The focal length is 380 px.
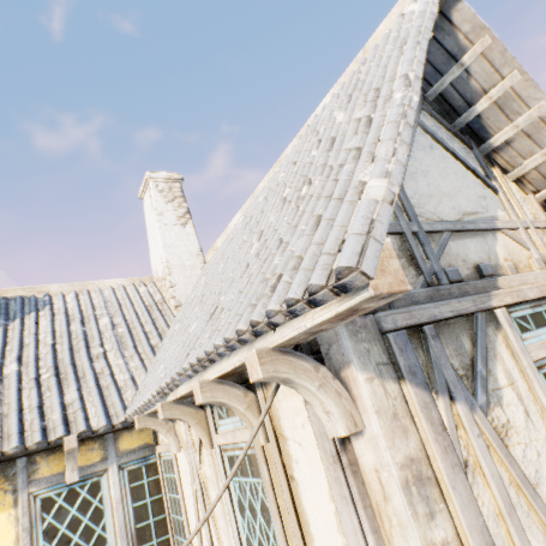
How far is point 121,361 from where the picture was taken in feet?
20.4

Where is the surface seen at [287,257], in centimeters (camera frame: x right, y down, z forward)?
(8, -10, 237)

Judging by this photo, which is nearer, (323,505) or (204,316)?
(323,505)

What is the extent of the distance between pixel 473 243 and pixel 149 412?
3.89 metres

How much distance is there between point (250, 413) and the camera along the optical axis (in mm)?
2899

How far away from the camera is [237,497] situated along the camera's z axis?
11.4 feet

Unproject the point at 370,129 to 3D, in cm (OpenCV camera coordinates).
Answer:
(67, -100, 268)

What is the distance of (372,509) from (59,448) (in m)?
4.61

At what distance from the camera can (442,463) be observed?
86.9 inches

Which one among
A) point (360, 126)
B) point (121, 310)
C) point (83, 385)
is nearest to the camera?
point (360, 126)

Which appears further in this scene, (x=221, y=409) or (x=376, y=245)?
(x=221, y=409)

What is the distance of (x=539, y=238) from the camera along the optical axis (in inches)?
166

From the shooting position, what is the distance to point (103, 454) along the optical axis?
5.32 metres

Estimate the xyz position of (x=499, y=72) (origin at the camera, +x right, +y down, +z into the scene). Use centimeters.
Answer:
(227, -202, 397)

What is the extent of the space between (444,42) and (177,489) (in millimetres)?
6078

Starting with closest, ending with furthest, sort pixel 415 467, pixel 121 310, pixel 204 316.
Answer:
pixel 415 467
pixel 204 316
pixel 121 310

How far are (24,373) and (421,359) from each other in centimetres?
568

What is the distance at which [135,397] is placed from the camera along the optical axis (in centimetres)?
543

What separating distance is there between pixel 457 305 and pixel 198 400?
6.55 ft

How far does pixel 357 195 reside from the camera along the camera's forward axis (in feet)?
6.48

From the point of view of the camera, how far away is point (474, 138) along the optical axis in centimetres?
447

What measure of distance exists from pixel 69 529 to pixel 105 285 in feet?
15.3
